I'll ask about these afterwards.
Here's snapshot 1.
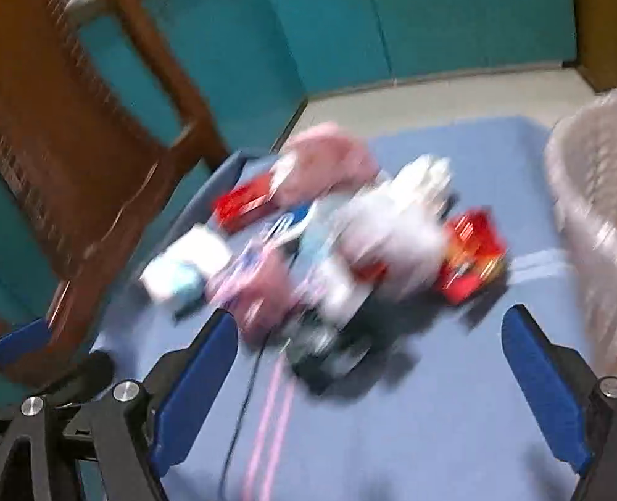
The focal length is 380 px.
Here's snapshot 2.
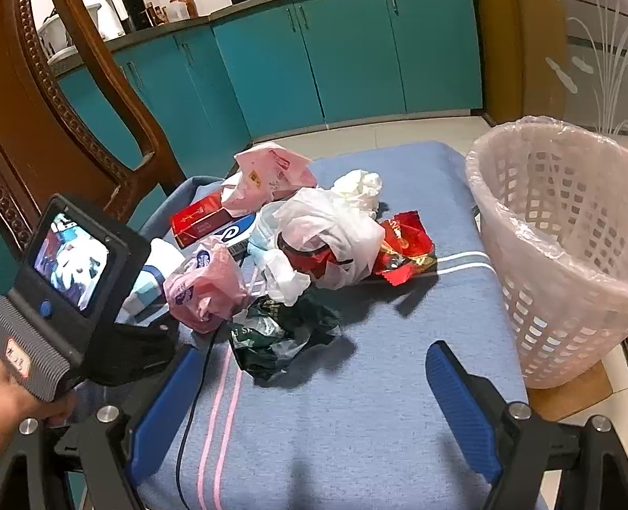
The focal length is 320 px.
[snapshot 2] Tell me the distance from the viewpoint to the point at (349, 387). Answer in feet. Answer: That's 0.7 feet.
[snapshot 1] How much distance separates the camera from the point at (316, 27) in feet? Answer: The camera is 4.7 feet from the point at (316, 27).
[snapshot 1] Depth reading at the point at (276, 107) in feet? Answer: The point at (276, 107) sits about 4.7 feet away.
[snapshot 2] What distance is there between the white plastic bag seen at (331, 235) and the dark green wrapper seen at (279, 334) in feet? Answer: ~0.2 feet
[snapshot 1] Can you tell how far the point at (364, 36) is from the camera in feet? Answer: About 4.6 feet.
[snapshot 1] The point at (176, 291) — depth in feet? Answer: About 1.1 feet from the camera.
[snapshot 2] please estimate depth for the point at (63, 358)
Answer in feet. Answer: It's 0.4 feet away.
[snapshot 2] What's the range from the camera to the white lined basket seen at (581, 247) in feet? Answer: About 1.1 feet.
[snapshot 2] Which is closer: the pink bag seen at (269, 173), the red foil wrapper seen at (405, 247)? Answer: The closer one is the red foil wrapper.
